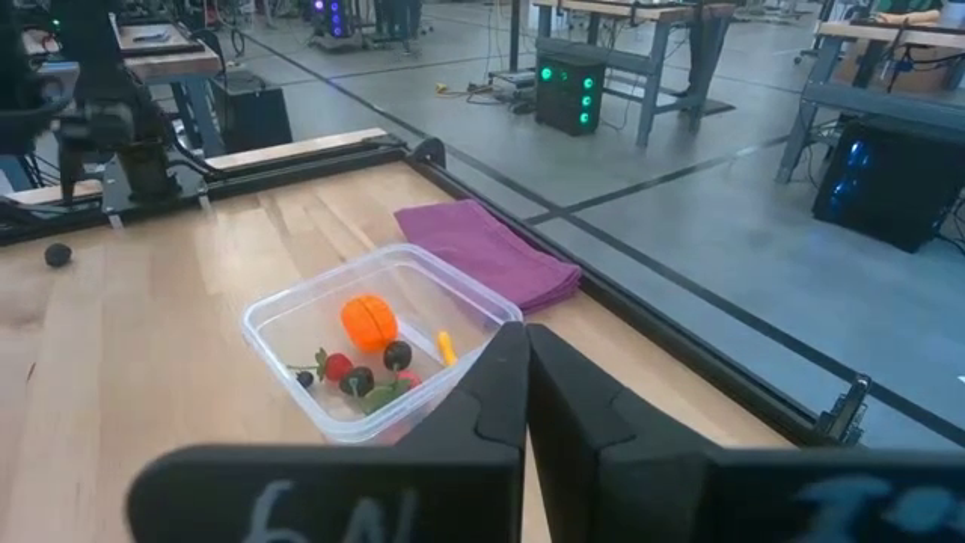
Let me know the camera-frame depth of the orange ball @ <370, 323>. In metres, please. 0.41 m.
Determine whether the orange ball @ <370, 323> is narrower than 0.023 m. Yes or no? No.
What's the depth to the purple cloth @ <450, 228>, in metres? 0.60 m.
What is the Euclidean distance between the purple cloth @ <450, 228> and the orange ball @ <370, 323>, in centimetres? 22 cm.
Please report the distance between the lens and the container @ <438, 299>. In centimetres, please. 45 cm.
